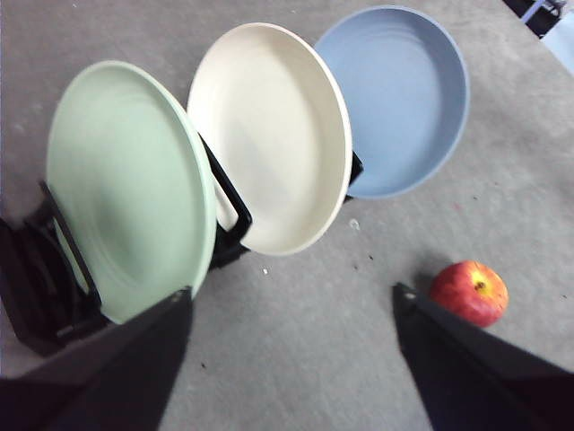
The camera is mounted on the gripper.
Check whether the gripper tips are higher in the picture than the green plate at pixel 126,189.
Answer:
No.
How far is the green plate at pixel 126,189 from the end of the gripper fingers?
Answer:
~266 millimeters.
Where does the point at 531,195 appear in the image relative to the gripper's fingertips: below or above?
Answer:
Above.
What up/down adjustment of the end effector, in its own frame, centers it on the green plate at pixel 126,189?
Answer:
28 millimeters down.
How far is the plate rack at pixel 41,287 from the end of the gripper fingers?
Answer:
~306 millimeters.
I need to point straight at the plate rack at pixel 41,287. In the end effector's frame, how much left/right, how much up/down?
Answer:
211 millimeters left, 105 millimeters down.
